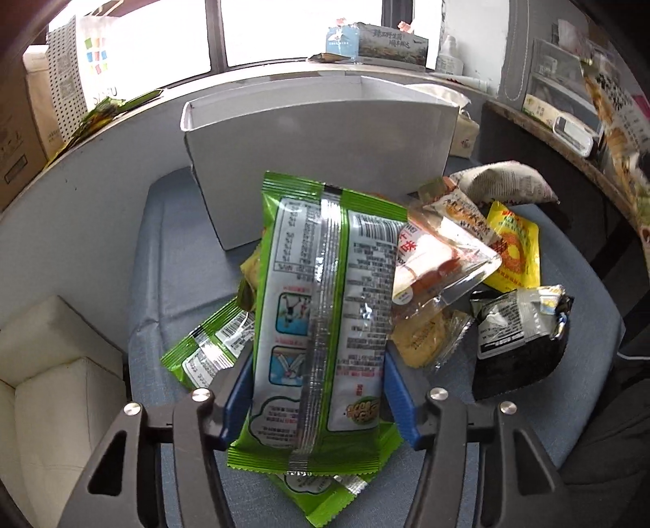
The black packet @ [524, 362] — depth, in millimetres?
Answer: ~115 millimetres
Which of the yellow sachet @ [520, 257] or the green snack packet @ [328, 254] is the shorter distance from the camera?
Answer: the green snack packet
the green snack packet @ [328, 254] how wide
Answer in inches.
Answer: ~2.3 inches
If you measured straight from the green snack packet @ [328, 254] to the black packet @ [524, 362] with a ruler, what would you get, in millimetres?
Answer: ~143 millimetres
